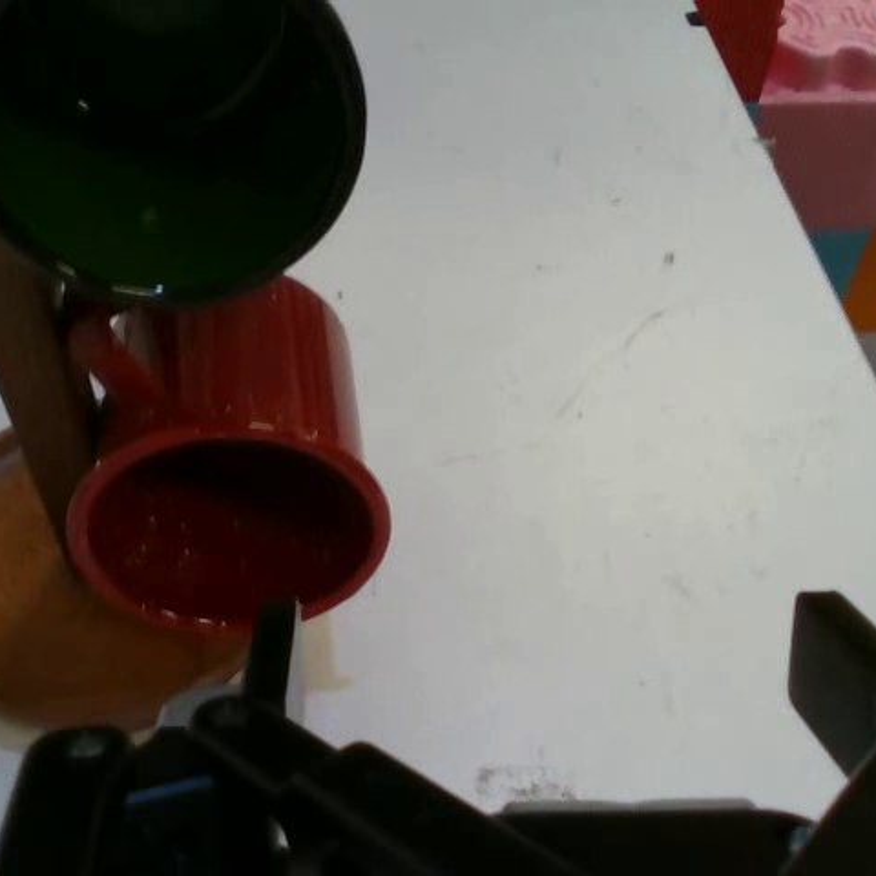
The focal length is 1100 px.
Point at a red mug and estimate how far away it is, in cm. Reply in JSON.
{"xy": [227, 497], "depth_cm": 40.8}
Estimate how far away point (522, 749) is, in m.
0.39
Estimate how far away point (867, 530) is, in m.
0.43
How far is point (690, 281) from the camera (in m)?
0.53
